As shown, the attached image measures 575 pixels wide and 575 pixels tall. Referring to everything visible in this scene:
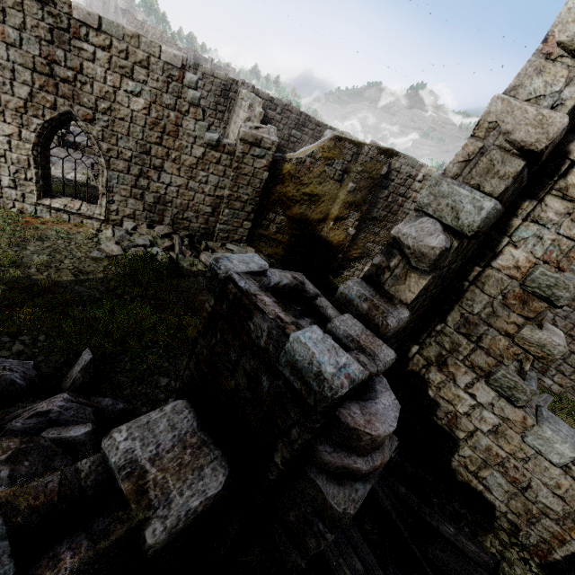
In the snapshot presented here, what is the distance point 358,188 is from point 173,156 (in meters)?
7.37

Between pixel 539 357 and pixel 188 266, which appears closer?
pixel 539 357

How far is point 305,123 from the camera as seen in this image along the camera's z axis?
19406 millimetres

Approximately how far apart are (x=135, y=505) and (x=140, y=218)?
1135 cm

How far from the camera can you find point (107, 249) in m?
9.49

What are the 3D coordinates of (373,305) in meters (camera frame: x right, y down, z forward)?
(0.95, 0.19, 3.17)

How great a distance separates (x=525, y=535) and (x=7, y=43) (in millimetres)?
17011

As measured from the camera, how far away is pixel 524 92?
3.14m

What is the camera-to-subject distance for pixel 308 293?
3.05 meters

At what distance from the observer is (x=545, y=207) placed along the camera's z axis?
4867 mm

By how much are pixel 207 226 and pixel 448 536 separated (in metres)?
11.6

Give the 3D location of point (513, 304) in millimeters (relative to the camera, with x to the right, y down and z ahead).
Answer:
(4175, 307, 5312)

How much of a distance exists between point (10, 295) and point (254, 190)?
7.98 meters

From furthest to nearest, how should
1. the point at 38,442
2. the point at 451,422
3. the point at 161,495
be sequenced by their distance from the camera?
1. the point at 451,422
2. the point at 38,442
3. the point at 161,495

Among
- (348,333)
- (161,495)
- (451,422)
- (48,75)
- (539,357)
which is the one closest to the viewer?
(161,495)

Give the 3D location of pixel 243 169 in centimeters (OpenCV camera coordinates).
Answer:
(-165, -440, 1070)

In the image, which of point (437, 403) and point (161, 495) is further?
point (437, 403)

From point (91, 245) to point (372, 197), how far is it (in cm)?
1132

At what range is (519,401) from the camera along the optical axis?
5383 mm

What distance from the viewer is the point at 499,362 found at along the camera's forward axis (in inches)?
219

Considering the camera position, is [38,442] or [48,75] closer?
[38,442]

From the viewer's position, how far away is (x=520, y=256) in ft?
16.9

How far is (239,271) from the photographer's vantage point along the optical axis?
7.23ft
